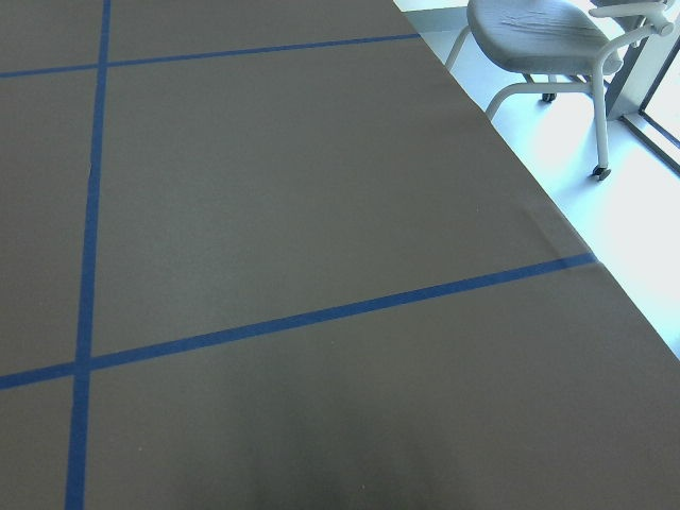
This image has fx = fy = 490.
farther item, the surface at [579, 183] vs the surface at [310, 309]	the surface at [579, 183]
the surface at [653, 478] compared to the surface at [245, 129], nearer	the surface at [653, 478]
depth order the surface at [345, 189] vs the surface at [651, 190] - farther	the surface at [651, 190]
